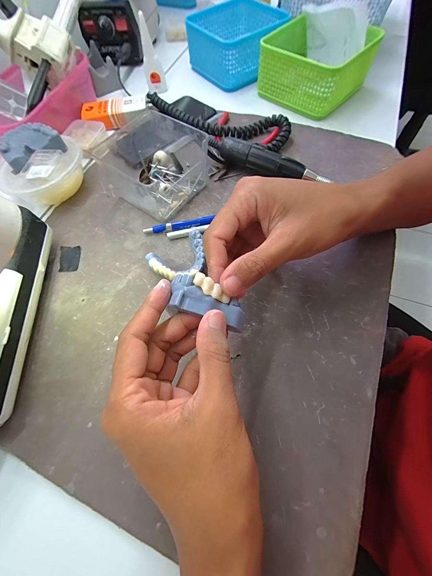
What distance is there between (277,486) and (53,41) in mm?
550

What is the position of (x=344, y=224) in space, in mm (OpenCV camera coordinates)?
(88, -44, 168)

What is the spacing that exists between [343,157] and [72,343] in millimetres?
391

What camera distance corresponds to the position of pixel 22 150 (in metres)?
0.282

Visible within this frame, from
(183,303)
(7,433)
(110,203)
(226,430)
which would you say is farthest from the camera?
(110,203)

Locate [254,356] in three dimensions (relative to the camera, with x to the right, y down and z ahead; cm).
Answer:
(3.4, 6.1, 21.6)

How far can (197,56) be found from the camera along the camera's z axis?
408 millimetres

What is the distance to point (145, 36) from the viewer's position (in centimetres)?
35.5

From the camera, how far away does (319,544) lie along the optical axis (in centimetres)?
16.0

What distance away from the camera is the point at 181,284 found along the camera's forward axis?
162 mm

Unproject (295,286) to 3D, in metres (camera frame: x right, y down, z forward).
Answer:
(0.080, -0.002, 0.244)

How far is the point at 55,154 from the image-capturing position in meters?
0.285

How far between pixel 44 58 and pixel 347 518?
0.571 metres

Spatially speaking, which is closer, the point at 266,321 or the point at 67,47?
the point at 266,321

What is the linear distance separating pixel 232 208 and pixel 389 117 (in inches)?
14.55

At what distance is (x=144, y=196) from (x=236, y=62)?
0.889 ft

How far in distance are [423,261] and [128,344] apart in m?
1.172

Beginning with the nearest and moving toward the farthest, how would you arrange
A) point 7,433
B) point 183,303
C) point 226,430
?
point 226,430 < point 183,303 < point 7,433

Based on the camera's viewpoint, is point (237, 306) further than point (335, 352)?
No

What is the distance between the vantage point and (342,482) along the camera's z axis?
0.174 metres

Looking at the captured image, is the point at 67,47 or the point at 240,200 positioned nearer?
the point at 240,200

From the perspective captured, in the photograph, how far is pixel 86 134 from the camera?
35.7cm

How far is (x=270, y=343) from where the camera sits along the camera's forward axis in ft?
0.723
